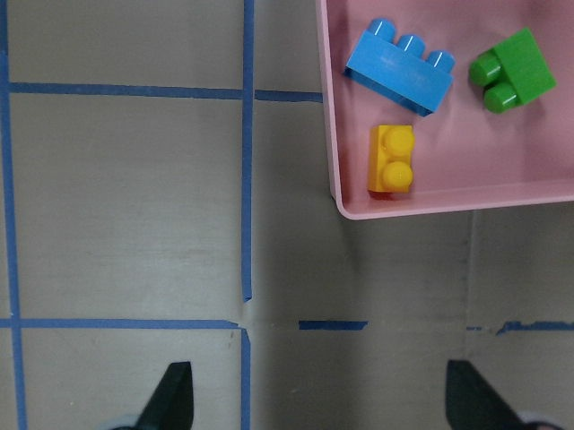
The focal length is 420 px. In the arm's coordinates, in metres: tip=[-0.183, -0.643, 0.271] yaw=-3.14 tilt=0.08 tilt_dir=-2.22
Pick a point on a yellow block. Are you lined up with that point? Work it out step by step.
Yellow block: pixel (391, 141)
Going straight down, the gripper lands at: (291, 257)
Offset right in the image ≈ 0.089 m
Offset up in the image ≈ 0.112 m
Image right, in the arm's axes = (cos(yaw), sin(yaw)) = (cos(-3.14), sin(-3.14)) = (-1.000, -0.002)
Image up, in the arm's axes = (-sin(yaw), cos(yaw)) = (0.002, -1.000)
Move = offset right * image right + offset up * image up = 0.089 * (-1.000, -0.002) + 0.112 * (0.002, -1.000) = (-0.089, -0.112) m
Target = tip + move = (-0.183, -0.643) + (-0.089, -0.112) = (-0.272, -0.755) m
Distance to move = sqrt((-0.089)^2 + (-0.112)^2) = 0.143 m
Lined up (within 0.02 m)? 0.143 >= 0.02, so no
